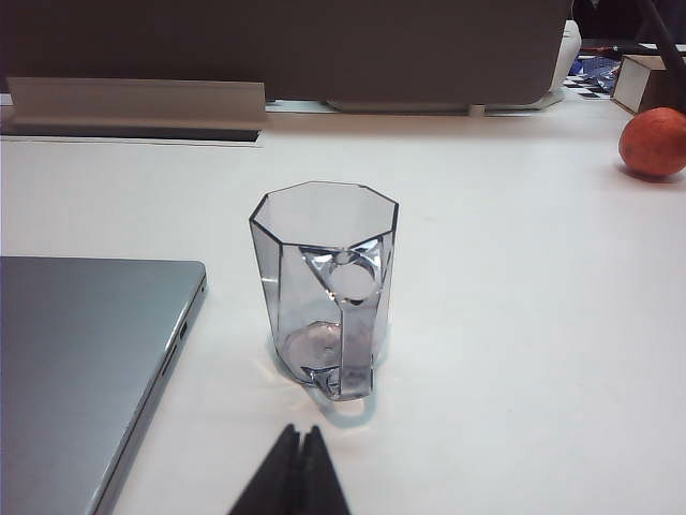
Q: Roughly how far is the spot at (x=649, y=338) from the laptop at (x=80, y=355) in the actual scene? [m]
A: 0.362 metres
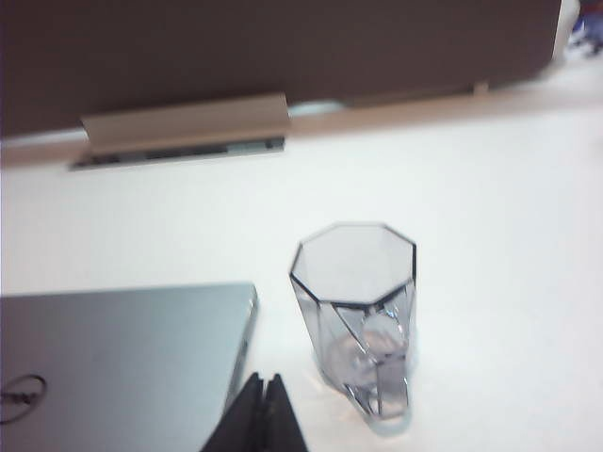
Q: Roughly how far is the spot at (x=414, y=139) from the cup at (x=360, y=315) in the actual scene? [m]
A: 0.432 metres
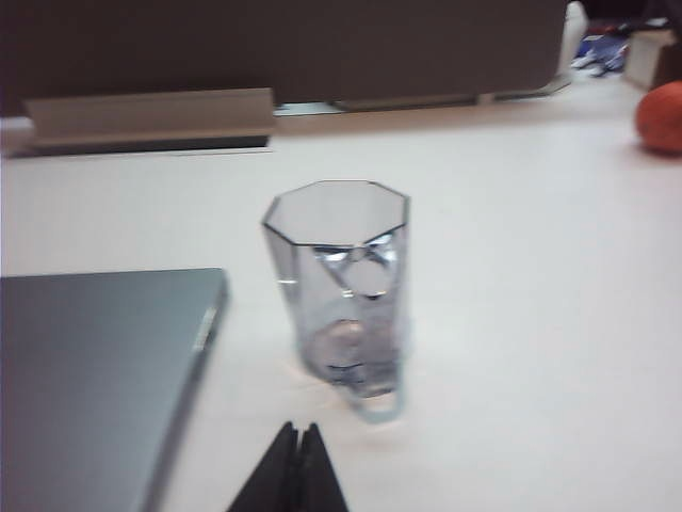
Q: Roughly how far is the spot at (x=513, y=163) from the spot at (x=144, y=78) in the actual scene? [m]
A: 0.534 metres
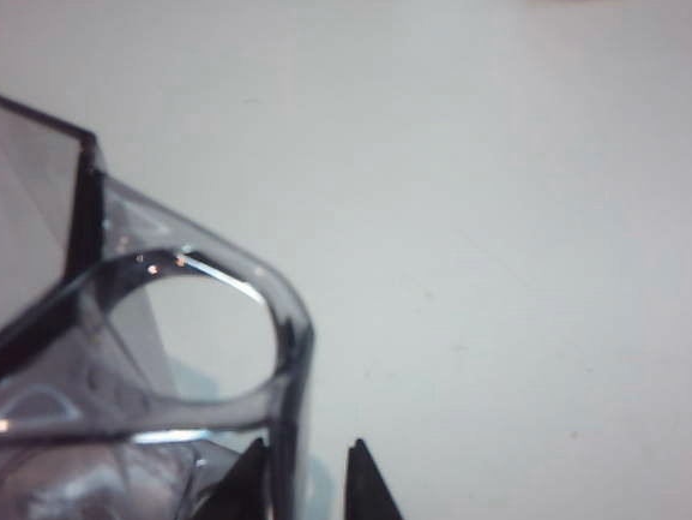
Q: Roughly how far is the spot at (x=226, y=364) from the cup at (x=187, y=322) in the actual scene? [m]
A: 0.023 metres
